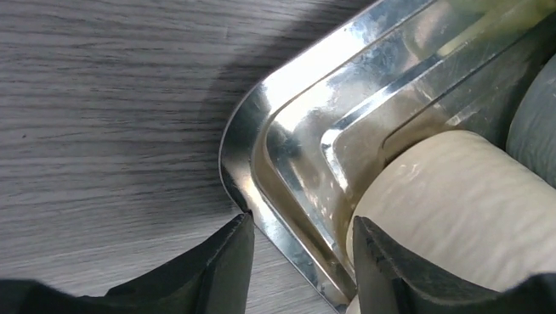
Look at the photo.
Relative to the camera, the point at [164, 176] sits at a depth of 13 centimetres.
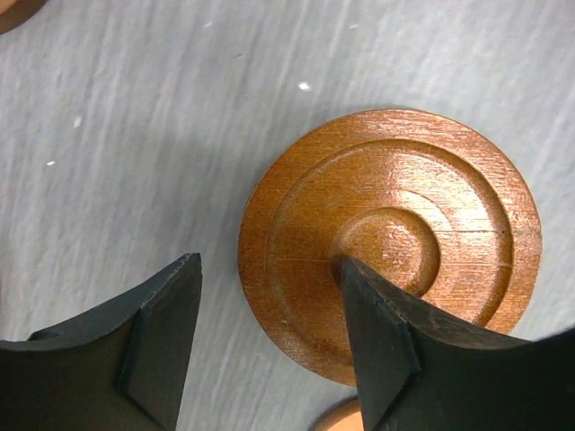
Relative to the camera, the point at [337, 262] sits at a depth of 15 centimetres.
